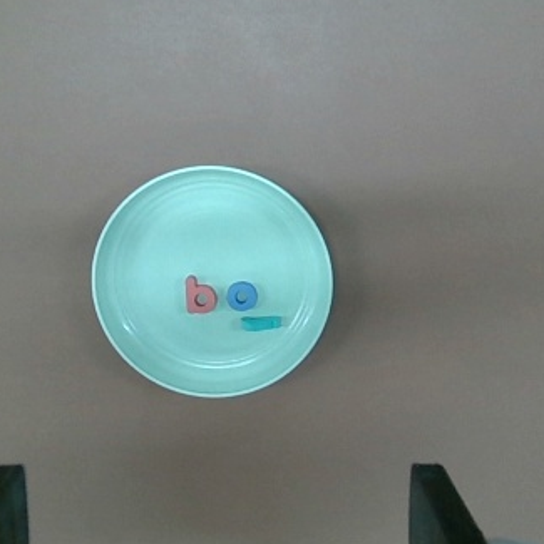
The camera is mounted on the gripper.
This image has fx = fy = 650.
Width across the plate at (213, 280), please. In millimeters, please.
about 197 mm
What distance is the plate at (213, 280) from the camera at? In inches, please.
about 21.8 in
